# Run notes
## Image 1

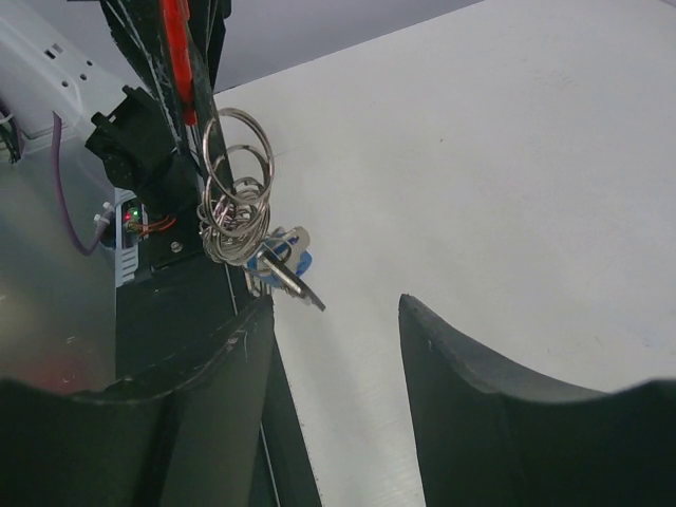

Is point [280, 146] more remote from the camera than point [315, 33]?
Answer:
No.
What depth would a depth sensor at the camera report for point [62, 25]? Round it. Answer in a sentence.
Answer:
That's 61 cm.
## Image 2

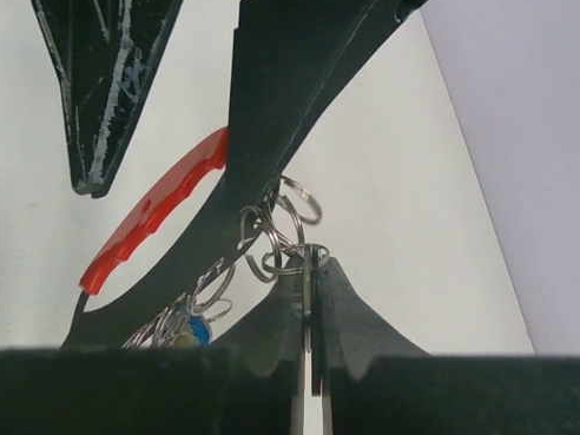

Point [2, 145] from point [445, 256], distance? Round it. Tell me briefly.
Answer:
Just about 54 cm.
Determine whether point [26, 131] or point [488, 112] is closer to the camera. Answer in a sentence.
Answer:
Point [26, 131] is closer to the camera.
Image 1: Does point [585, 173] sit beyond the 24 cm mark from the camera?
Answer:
Yes.
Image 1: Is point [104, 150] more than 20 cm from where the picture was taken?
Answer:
Yes.
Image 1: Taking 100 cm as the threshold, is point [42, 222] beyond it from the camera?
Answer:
No.
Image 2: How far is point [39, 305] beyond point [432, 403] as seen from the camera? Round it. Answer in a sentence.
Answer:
My estimate is 34 cm.
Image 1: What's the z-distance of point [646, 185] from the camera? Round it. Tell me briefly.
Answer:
About 43 cm from the camera.
